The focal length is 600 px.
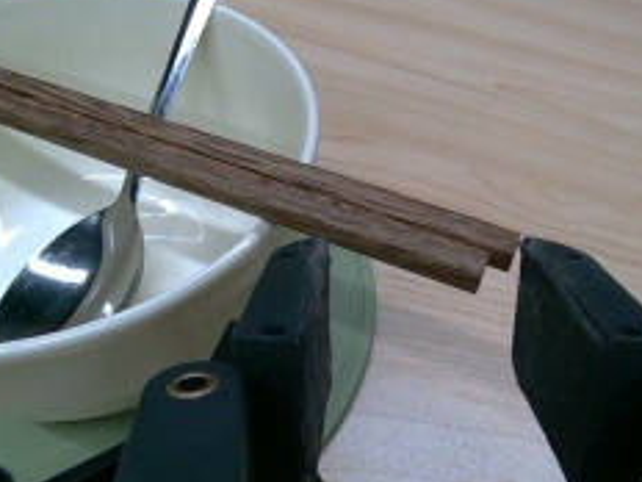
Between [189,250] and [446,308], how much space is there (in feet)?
0.269

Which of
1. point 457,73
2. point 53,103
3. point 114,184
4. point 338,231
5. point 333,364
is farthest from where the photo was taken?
point 457,73

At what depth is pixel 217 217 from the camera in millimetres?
192

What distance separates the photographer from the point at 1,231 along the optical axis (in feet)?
0.613

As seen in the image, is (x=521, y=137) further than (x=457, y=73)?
No

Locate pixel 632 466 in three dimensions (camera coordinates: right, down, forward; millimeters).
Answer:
(41, 29, 74)

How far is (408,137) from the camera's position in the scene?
245 mm

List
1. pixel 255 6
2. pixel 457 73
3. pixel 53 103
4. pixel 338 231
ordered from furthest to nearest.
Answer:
pixel 255 6 → pixel 457 73 → pixel 53 103 → pixel 338 231

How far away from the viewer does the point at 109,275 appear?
0.158 metres

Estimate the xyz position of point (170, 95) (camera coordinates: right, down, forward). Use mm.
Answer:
(-40, -39, 169)

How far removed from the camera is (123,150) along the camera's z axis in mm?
120

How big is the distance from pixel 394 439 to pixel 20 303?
0.331 ft

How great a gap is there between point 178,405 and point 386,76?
231 mm

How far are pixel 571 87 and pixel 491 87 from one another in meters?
0.038

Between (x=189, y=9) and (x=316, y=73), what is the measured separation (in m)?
0.111

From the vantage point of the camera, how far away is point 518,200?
0.221 m

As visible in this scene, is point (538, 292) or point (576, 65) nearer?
point (538, 292)

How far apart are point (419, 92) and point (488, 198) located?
0.223 feet

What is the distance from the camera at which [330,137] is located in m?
0.245

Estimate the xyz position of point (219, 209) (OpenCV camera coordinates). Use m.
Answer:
(-0.031, -0.010, 0.192)

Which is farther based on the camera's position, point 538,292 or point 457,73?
point 457,73

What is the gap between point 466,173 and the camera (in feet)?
0.760

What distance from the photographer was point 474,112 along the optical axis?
257 millimetres
